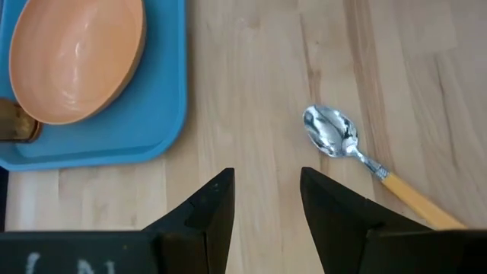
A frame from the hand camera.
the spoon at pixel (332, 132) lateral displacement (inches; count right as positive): 3
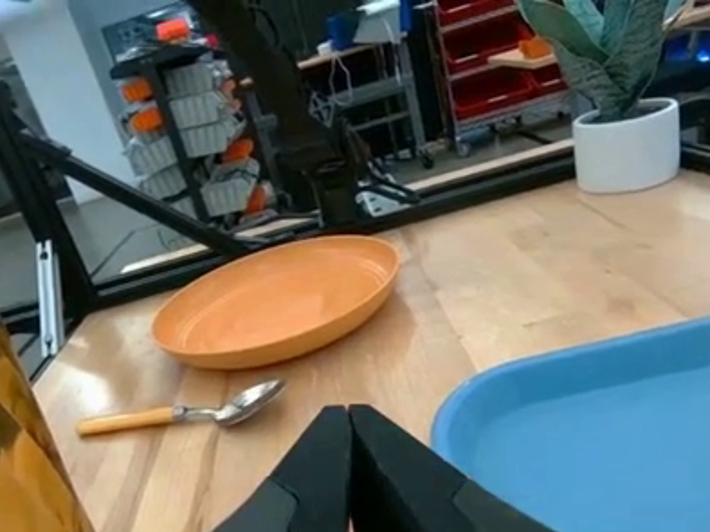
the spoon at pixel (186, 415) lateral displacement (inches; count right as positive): -3
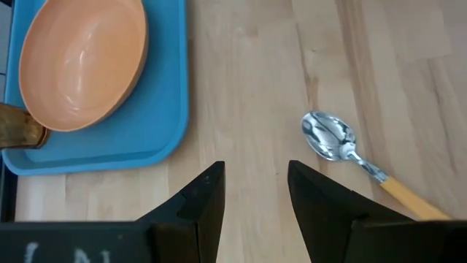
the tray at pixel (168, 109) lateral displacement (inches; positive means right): -4
